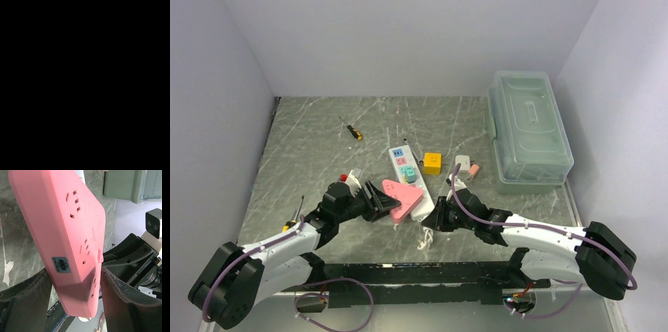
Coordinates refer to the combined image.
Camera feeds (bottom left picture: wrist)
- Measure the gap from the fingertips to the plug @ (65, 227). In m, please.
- Roughly 0.067 m.
